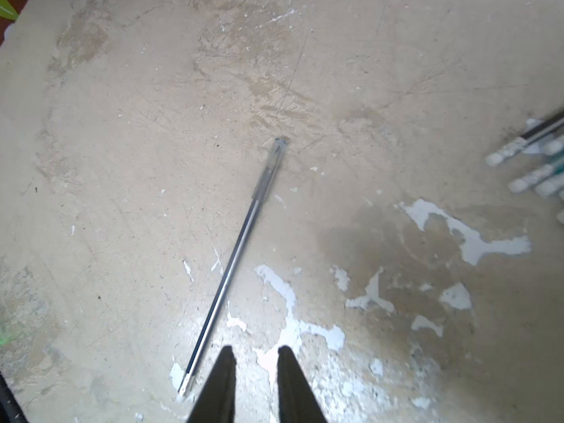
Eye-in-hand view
### Is the spot at pixel 478,268 or the spot at pixel 250,91 the nearer one? Answer in a sentence.
The spot at pixel 478,268 is in front.

### Along the viewing direction, how far away is the spot at pixel 215,82 (mm)? Tell me briefly.
Estimated at 229 mm.

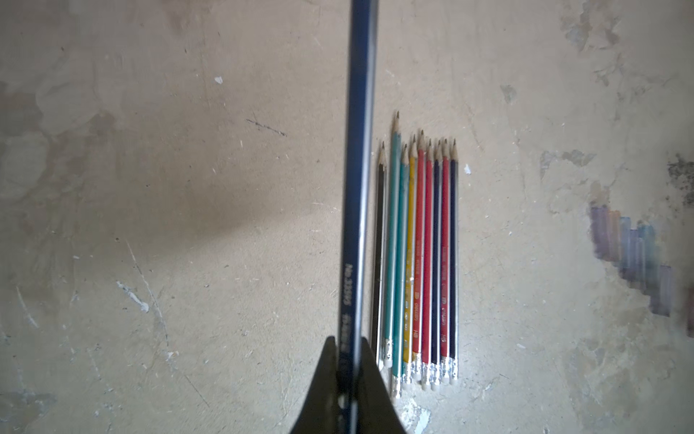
### Is the dark blue pencil at 358,150 or the spot at pixel 518,345 the nearer one? Answer in a sentence.
The dark blue pencil at 358,150 is in front.

### Along the viewing direction, how far away is the spot at pixel 393,172 (mm)? Tell me briefly.
Estimated at 199 mm.

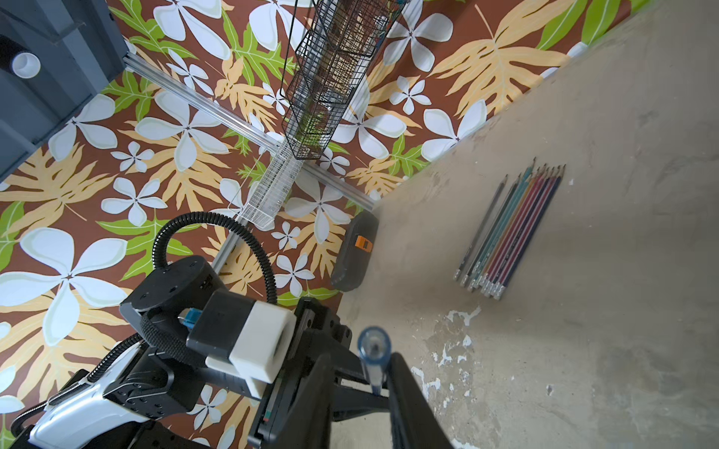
### Is the spot at pixel 206,98 or the spot at pixel 483,186 the nearer one? Answer in a sentence.
The spot at pixel 483,186 is in front.

### Along the viewing direction, how far away is the spot at pixel 648,302 (mm)? Tell me briefly.
Estimated at 209 mm.

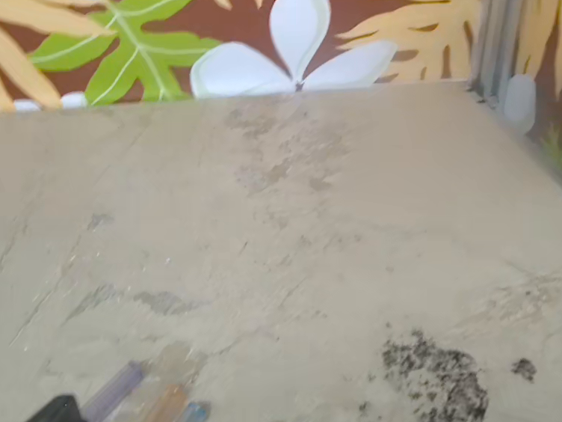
### Is the spot at pixel 431,328 or the spot at pixel 118,197 the nearer one? Answer in a sentence.
The spot at pixel 431,328 is in front.

### Along the viewing direction, how far away is the spot at pixel 70,355 (mm)? Tell me briefly.
Estimated at 277 mm.

